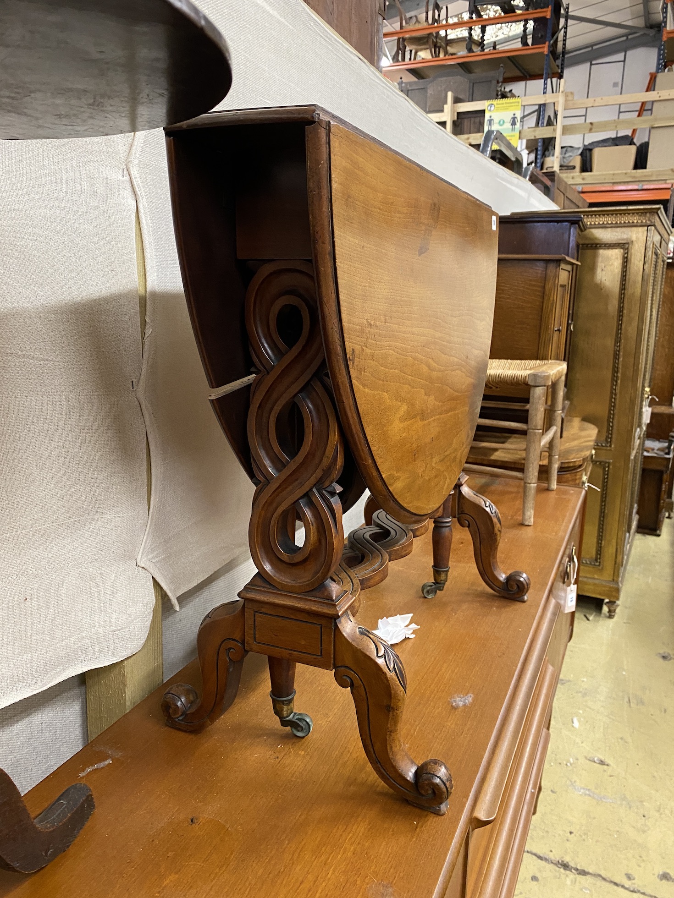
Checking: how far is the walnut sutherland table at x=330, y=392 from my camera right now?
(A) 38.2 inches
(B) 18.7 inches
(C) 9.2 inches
(A)
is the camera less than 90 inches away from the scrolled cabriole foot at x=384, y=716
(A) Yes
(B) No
(A)
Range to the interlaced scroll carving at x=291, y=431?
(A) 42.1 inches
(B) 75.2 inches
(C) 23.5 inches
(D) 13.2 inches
(A)
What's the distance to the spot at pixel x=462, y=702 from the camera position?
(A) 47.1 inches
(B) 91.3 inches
(A)
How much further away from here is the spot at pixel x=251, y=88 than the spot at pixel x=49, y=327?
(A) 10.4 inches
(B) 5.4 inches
(A)
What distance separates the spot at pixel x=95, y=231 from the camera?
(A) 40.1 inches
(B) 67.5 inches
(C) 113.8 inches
(A)
